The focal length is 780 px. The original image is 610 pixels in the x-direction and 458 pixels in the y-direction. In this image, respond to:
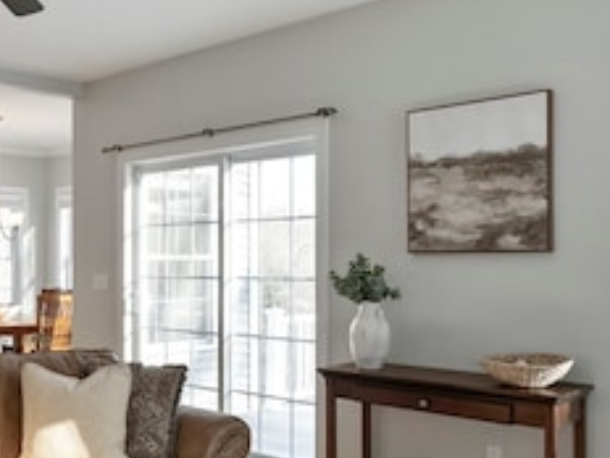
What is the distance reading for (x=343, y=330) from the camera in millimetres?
4415

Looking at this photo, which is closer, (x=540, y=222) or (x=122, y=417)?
(x=122, y=417)

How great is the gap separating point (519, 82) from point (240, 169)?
1.85 metres

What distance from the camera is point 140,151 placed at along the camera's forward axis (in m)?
5.49

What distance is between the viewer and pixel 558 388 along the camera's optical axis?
11.2 feet

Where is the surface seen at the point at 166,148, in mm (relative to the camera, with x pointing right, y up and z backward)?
(-964, 541, -5307)

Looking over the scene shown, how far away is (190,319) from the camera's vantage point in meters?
5.26

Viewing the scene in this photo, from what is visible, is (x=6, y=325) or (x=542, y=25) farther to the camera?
(x=6, y=325)

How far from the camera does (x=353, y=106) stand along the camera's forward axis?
4.44 meters

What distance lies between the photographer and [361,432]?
429 centimetres

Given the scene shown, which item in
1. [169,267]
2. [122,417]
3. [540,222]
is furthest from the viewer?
[169,267]

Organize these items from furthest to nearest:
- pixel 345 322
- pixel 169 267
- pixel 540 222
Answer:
1. pixel 169 267
2. pixel 345 322
3. pixel 540 222

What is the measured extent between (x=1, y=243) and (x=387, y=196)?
6185 mm

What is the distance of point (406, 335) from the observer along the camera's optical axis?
418 centimetres

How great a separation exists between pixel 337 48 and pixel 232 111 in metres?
0.84

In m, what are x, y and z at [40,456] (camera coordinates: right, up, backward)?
(-1.03, -0.88, -2.86)

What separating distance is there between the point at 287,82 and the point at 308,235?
36.2 inches

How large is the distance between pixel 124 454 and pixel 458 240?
194 centimetres

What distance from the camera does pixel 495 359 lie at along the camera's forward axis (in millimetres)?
3507

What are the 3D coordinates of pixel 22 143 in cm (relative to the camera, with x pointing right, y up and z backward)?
(-333, 100, -886)

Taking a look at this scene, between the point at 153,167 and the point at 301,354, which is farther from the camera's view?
the point at 153,167

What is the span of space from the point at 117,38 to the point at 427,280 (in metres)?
2.43

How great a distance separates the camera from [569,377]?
3638 mm
